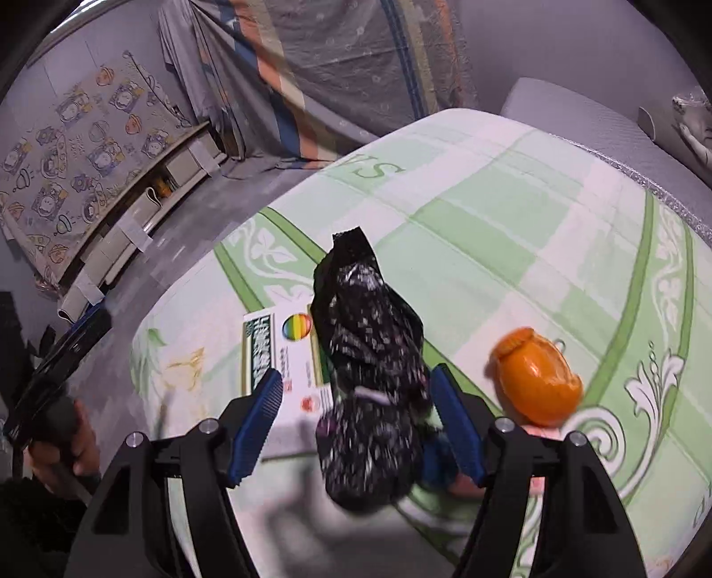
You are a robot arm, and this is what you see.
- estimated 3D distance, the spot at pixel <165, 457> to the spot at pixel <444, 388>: 0.10 m
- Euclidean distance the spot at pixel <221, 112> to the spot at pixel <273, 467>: 2.35 m
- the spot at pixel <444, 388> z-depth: 0.10 m
